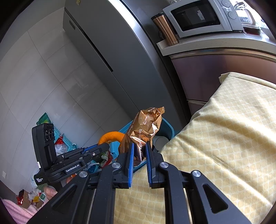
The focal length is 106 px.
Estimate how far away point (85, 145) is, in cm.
131.6
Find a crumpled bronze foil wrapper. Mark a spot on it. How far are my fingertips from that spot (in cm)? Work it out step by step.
Where the fingertips would meet: pixel (139, 148), depth: about 12.9 cm
Crumpled bronze foil wrapper: pixel (145, 127), depth: about 13.8 cm
Forward = object depth - fingertip depth = 13.8 - 12.9 = 0.9 cm
Right of the fingertips: about 0.7 cm
Down from the fingertips: about -2.5 cm
Total distance = sqrt(forward^2 + right^2 + down^2) = sqrt(0.9^2 + 0.7^2 + (-2.5)^2) = 2.7 cm
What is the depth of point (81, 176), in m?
0.061
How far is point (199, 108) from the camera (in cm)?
63.6
